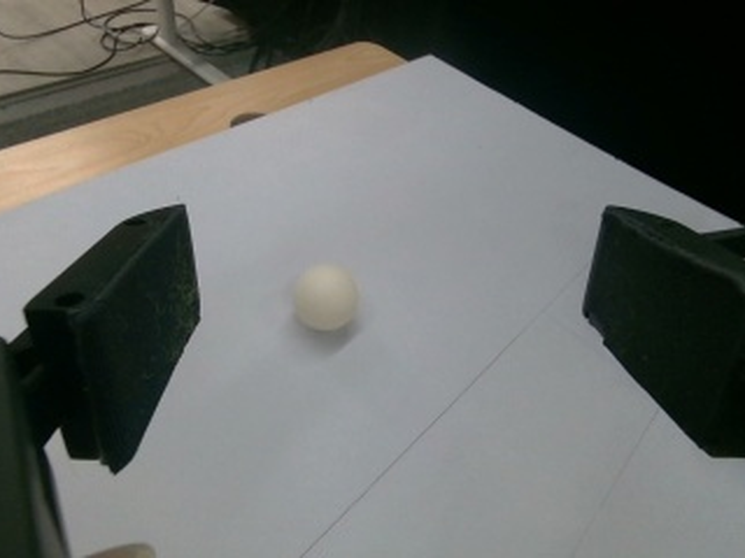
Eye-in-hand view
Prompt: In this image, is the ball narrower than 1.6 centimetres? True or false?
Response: False.

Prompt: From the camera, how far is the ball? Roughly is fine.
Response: It's about 29 centimetres away.

